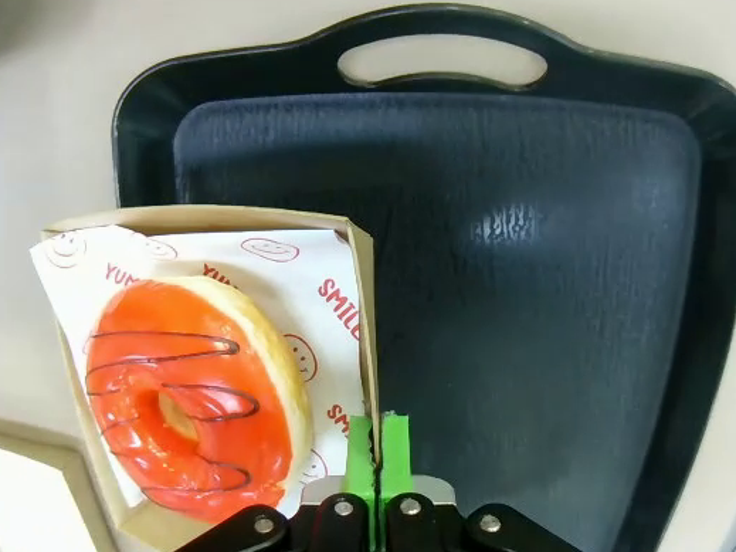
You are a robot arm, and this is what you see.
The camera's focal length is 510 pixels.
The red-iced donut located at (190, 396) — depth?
approximately 13.7 centimetres
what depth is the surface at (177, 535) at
approximately 17.9 centimetres
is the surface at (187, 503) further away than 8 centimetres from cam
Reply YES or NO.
YES
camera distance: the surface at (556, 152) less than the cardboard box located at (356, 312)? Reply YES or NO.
NO
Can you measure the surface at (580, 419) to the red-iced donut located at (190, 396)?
approximately 19.7 centimetres
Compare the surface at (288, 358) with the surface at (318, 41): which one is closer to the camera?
the surface at (288, 358)
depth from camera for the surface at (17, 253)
approximately 25.2 centimetres
